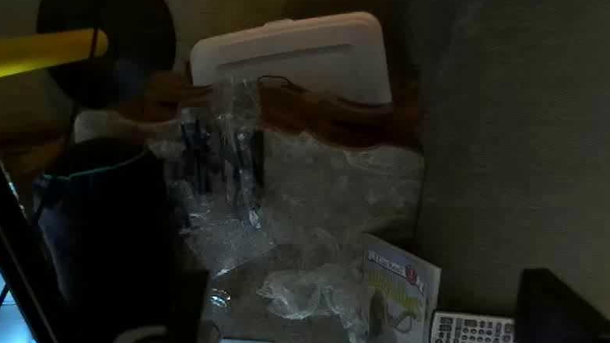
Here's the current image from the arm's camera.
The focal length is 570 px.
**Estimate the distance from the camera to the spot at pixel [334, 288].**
0.883 metres.

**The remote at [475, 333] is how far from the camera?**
0.704 metres.

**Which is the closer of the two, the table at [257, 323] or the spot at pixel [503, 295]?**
The spot at pixel [503, 295].

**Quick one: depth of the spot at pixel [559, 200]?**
0.661 metres.

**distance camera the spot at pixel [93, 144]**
0.796 metres.

